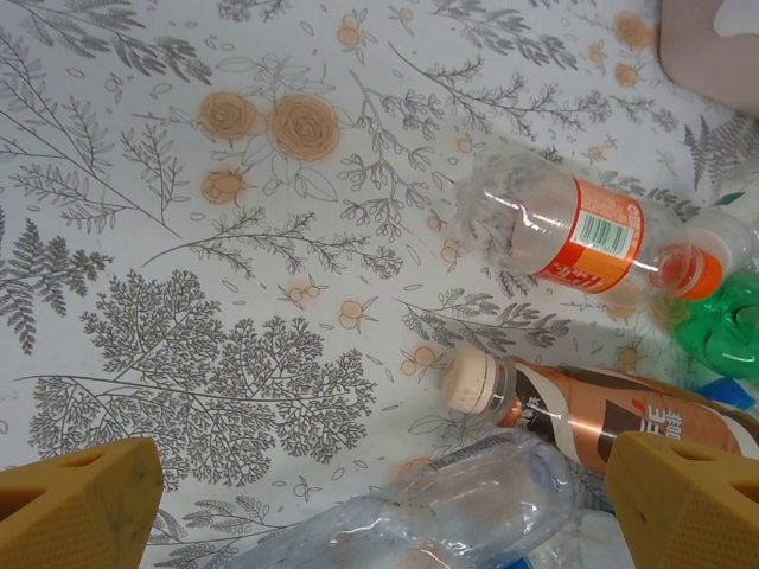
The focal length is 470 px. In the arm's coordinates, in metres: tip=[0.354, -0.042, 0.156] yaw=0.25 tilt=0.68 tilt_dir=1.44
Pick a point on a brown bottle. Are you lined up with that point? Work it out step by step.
Brown bottle: pixel (578, 408)
Going straight down, the gripper lands at: (300, 405)
Offset right in the image ≈ 0.130 m
Offset up in the image ≈ -0.003 m
Image right, in the arm's axes = (cos(yaw), sin(yaw)) = (cos(0.25), sin(0.25)) = (0.969, 0.247)
Image up, in the arm's axes = (-sin(yaw), cos(yaw)) = (-0.247, 0.969)
Move = offset right × image right + offset up × image up = 0.130 × (0.969, 0.247) + (-0.003) × (-0.247, 0.969) = (0.127, 0.029) m
New position = tip + move = (0.354, -0.042) + (0.127, 0.029) = (0.481, -0.013) m
Distance to move = √(0.127² + 0.029²) = 0.130 m
Lined up (within 0.02 m)? 0.130 ≥ 0.02, so no
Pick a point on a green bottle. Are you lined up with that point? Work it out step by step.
Green bottle: pixel (718, 334)
Going straight down, the gripper lands at: (300, 405)
Offset right in the image ≈ 0.240 m
Offset up in the image ≈ 0.033 m
Image right, in the arm's axes = (cos(yaw), sin(yaw)) = (cos(0.25), sin(0.25)) = (0.969, 0.247)
Image up, in the arm's axes = (-sin(yaw), cos(yaw)) = (-0.247, 0.969)
Move = offset right × image right + offset up × image up = 0.240 × (0.969, 0.247) + 0.033 × (-0.247, 0.969) = (0.224, 0.091) m
New position = tip + move = (0.354, -0.042) + (0.224, 0.091) = (0.578, 0.049) m
Distance to move = √(0.224² + 0.091²) = 0.242 m
Lined up (within 0.02 m)? 0.242 ≥ 0.02, so no
